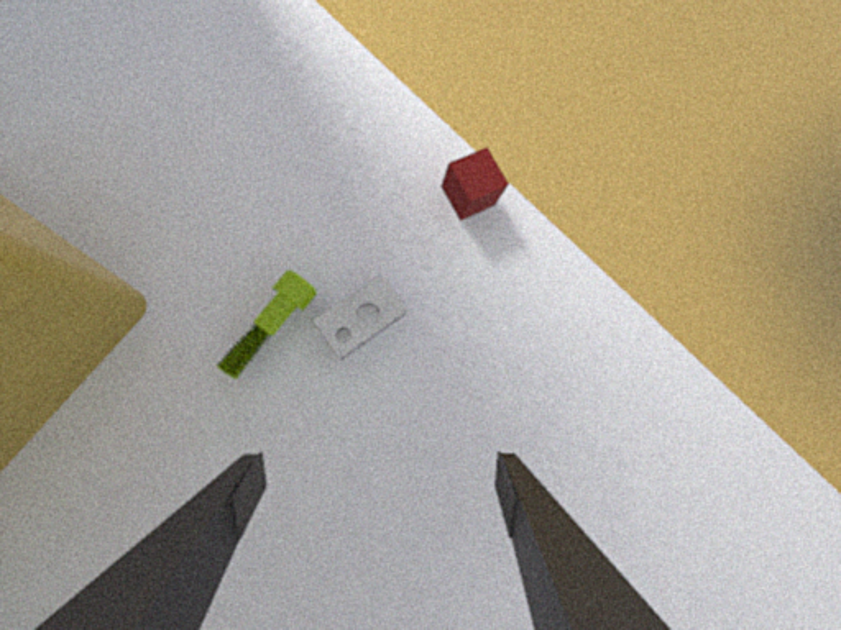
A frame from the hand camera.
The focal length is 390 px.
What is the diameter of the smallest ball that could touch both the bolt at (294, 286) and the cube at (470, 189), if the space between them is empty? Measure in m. 0.15 m
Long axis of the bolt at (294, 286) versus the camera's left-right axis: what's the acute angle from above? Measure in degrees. 55°
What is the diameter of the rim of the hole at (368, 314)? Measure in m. 0.02 m
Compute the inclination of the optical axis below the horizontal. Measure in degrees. 76°
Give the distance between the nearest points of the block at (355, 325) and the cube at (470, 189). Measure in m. 0.09 m
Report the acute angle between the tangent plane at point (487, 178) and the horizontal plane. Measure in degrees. 0°
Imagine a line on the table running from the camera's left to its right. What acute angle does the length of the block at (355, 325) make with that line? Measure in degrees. 37°
